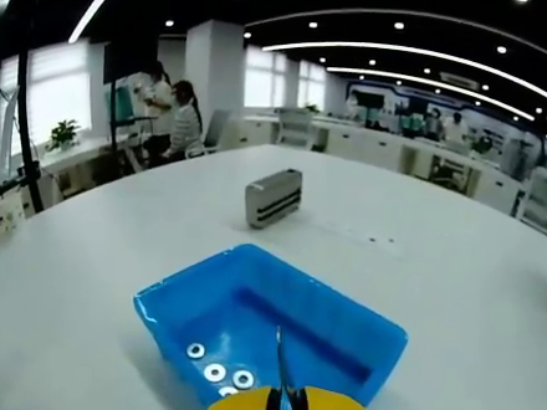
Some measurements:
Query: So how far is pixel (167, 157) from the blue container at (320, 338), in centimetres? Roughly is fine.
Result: Best guess: 224 cm.
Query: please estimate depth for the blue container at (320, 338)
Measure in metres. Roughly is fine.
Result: I'd estimate 0.19 m.
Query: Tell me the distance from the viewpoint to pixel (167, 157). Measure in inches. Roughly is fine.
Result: It's roughly 84 in from the lens.
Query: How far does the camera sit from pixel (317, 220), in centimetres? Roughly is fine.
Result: It's about 43 cm away.
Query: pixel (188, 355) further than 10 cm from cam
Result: yes
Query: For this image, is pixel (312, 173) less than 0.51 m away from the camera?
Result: no
